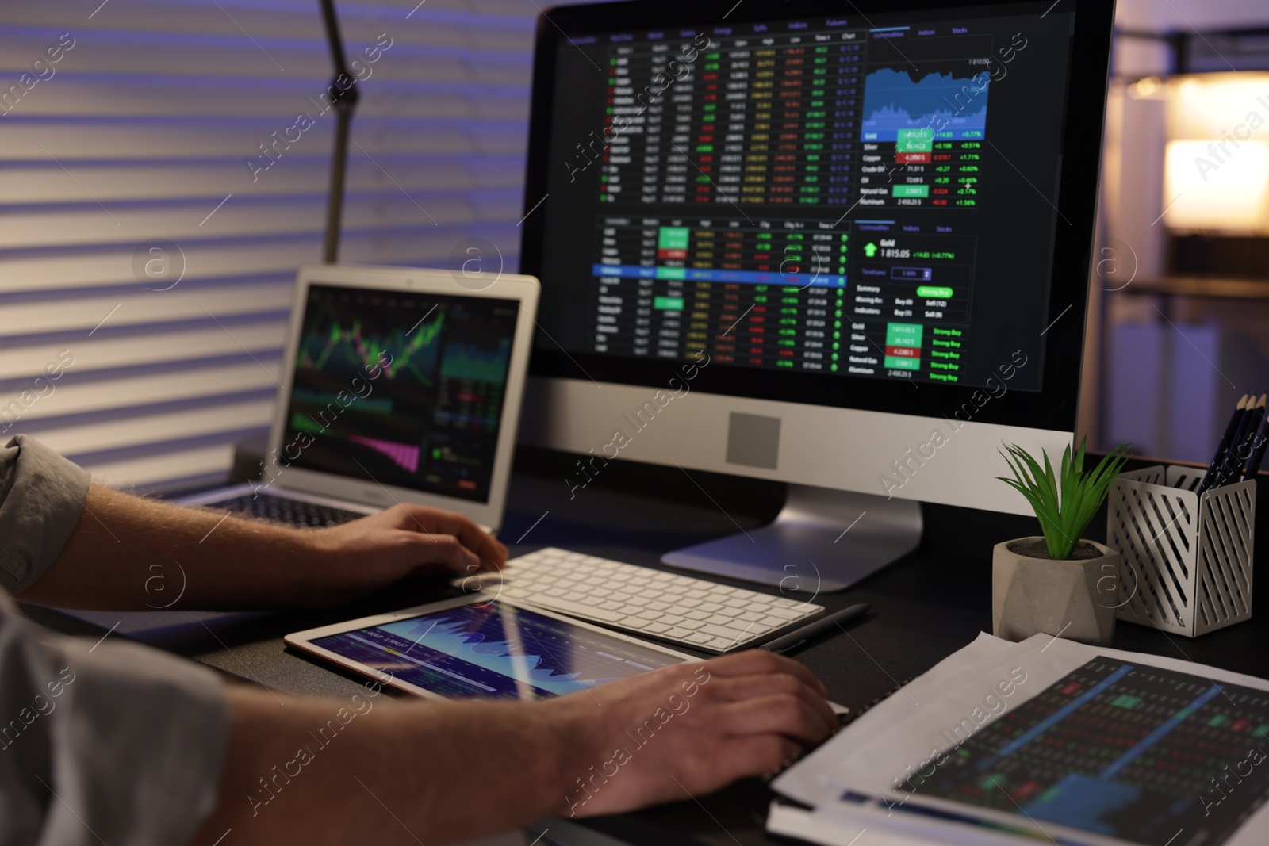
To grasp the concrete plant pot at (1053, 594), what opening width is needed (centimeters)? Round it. 7cm
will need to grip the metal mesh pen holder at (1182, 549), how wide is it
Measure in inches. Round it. 3in
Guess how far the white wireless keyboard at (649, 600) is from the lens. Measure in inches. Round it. 36in
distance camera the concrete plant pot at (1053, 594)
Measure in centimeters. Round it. 83cm
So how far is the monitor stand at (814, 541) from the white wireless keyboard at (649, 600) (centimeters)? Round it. 18cm
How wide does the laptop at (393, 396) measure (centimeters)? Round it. 27cm
